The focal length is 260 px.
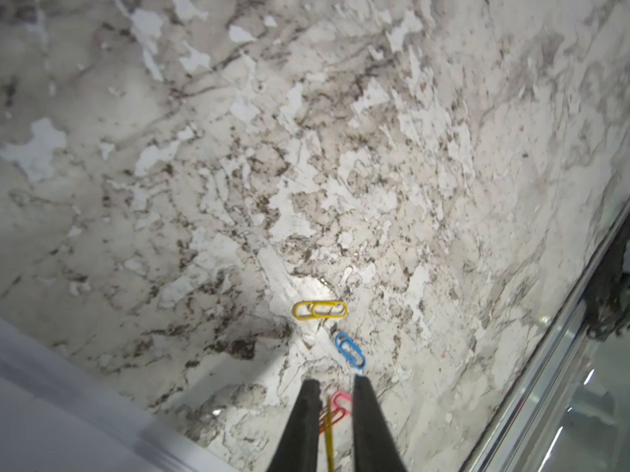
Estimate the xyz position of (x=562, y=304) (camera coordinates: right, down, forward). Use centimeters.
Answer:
(24.1, 6.2, 24.4)

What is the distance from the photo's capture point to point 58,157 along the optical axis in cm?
8.0

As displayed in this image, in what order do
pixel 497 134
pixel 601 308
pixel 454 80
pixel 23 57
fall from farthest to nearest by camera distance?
pixel 601 308
pixel 497 134
pixel 454 80
pixel 23 57

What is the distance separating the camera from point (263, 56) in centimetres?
10.3

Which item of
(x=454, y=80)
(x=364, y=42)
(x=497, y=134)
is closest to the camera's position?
(x=364, y=42)

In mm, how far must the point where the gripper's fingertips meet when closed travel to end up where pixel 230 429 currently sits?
46

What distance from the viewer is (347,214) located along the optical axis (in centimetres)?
12.5

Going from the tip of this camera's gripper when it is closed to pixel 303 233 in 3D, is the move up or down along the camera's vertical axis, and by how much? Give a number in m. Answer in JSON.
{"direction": "up", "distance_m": 0.053}

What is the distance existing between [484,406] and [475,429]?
17 millimetres

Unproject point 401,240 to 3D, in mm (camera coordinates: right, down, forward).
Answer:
(47, 2, 142)

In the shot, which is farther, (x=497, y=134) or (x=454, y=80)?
(x=497, y=134)

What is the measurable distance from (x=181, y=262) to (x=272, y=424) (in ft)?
0.250

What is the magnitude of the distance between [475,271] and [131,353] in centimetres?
19.1

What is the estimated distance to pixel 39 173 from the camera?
3.08 inches

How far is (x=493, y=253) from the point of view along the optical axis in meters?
0.183

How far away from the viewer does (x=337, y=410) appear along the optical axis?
0.426ft

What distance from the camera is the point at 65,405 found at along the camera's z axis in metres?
0.084

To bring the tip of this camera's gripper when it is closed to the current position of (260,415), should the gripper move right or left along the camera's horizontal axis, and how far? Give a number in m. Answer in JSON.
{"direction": "left", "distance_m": 0.028}

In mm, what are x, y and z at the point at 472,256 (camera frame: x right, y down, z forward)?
(106, 13, 172)

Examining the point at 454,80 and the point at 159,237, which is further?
the point at 454,80

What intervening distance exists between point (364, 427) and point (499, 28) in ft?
0.743

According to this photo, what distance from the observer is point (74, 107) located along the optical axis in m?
0.081

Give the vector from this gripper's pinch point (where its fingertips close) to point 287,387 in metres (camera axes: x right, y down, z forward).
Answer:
(-0.017, 0.011, 0.023)

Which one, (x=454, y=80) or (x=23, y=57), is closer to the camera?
(x=23, y=57)

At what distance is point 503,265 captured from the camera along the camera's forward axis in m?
0.190

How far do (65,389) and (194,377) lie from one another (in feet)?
0.116

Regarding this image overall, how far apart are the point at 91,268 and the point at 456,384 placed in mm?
207
